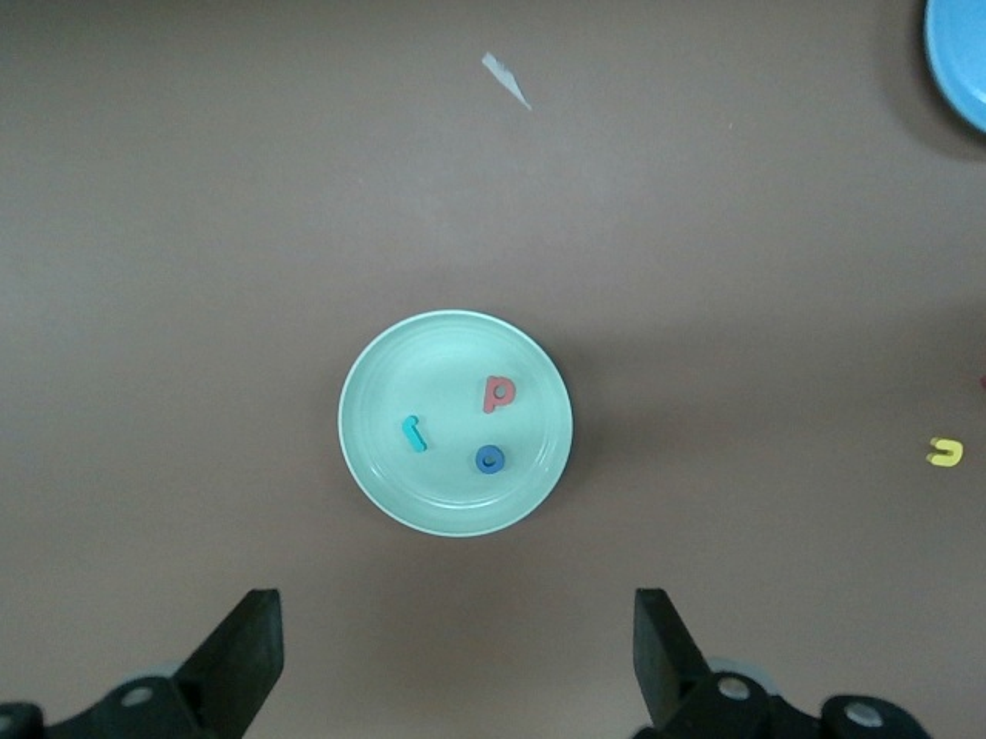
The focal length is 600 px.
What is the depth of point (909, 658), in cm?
55.7
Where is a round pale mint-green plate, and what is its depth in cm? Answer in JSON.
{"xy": [425, 368], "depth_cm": 51.5}
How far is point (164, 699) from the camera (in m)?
0.102
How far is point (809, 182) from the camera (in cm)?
47.9
